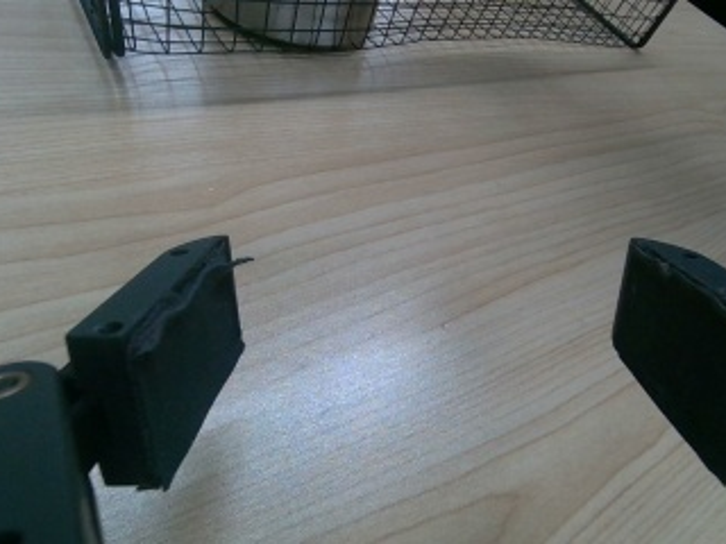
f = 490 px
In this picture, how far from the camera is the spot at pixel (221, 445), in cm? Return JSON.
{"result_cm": 12.5}
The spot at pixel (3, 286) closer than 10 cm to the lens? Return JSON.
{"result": false}
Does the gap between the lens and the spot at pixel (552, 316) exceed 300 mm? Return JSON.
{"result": false}
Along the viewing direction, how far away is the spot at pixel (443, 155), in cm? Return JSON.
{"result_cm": 21.9}
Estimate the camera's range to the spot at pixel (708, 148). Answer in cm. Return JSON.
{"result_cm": 29.5}
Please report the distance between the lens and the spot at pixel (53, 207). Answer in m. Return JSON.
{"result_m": 0.156}
